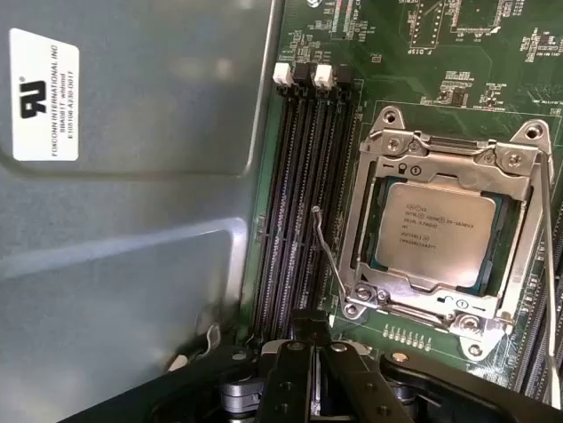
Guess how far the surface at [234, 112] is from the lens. Its depth is about 0.163 metres.
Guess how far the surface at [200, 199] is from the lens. Its depth is about 0.154 metres.
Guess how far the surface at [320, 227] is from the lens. Its depth is about 0.175 metres.
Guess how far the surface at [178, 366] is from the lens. Its depth is about 0.165 metres.
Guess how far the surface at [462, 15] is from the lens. Its depth is about 0.144 metres.
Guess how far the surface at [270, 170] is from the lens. Its depth is about 0.184 metres.
